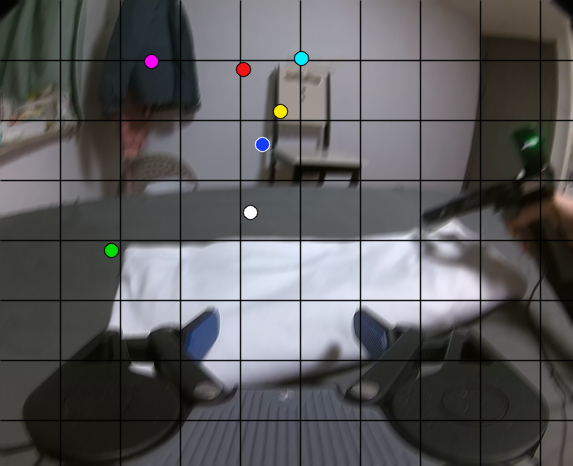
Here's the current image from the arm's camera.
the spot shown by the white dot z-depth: 41 centimeters
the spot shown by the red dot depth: 125 centimeters
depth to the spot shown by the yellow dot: 137 centimeters
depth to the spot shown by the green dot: 28 centimeters
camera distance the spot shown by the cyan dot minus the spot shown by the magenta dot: 52 centimeters
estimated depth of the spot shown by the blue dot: 152 centimeters
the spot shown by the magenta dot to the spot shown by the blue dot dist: 85 centimeters
